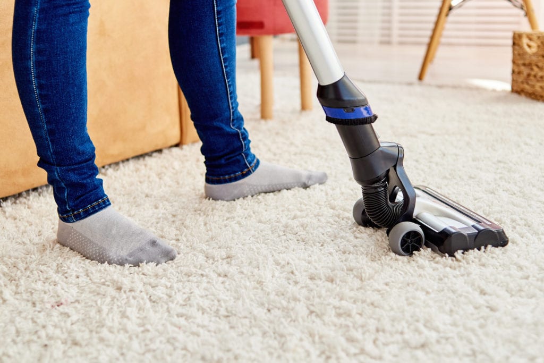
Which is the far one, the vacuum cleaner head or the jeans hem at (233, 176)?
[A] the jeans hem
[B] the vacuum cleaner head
A

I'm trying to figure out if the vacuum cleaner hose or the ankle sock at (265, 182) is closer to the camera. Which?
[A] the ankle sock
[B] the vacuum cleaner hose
B

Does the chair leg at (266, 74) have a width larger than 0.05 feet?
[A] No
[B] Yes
B

